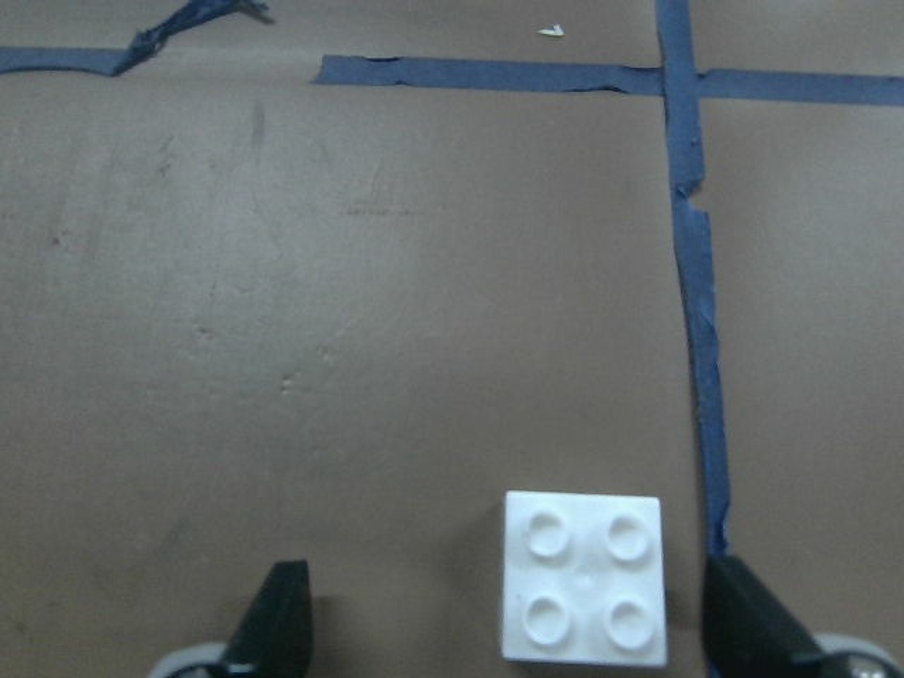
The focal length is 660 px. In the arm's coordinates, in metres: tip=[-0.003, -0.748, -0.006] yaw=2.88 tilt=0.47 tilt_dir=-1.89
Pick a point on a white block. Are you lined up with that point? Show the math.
White block: pixel (582, 586)
Where the gripper would land: (503, 575)
Error right in the picture ≈ 0.013 m
Error up in the picture ≈ -0.003 m
Picture right, in the arm's axes = (cos(yaw), sin(yaw)) = (cos(2.88), sin(2.88)) = (-0.966, 0.259)
Picture up, in the arm's axes = (-sin(yaw), cos(yaw)) = (-0.259, -0.966)
Move = error right × picture right + error up × picture up = 0.013 × (-0.966, 0.259) + (-0.003) × (-0.259, -0.966) = (-0.012, 0.006) m
Target = tip + move = (-0.003, -0.748) + (-0.012, 0.006) = (-0.015, -0.742) m
Distance to move = √((-0.012)² + 0.006²) = 0.013 m
Lined up (within 0.02 m)? 0.013 < 0.02, so yes
